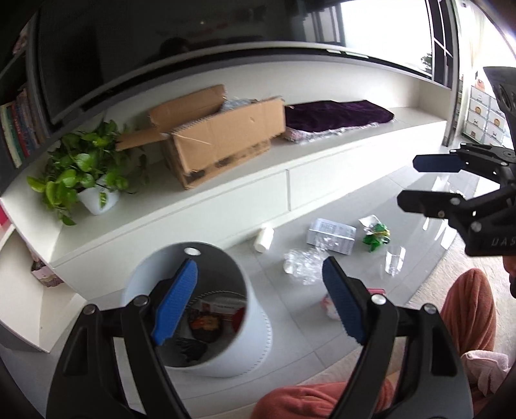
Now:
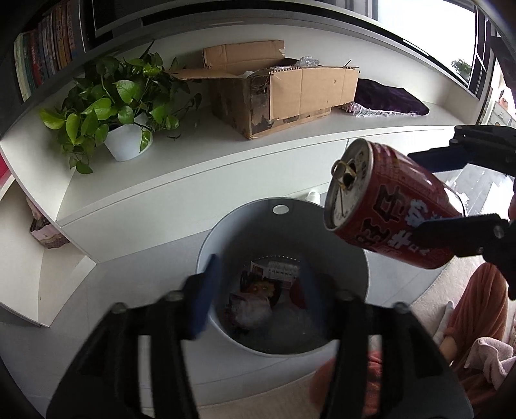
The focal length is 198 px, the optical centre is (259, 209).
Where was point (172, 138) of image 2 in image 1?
[130, 194]
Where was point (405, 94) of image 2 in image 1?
[365, 105]
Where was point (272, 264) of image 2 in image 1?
[219, 299]
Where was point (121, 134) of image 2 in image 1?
[90, 193]
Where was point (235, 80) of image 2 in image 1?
[165, 140]
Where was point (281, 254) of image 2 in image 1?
[225, 290]
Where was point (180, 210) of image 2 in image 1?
[142, 255]
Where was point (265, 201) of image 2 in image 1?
[176, 245]
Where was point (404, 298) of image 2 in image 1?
hidden
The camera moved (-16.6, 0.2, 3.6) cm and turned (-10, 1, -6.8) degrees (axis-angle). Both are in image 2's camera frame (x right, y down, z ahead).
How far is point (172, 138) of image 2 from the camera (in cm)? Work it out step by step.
In image 1: (130, 194)
Lens distortion: too large to triangulate
Estimated depth ≈ 47.4 cm
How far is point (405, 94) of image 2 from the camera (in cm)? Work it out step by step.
In image 1: (365, 105)
Lens distortion: too large to triangulate
Estimated depth ≈ 73.0 cm
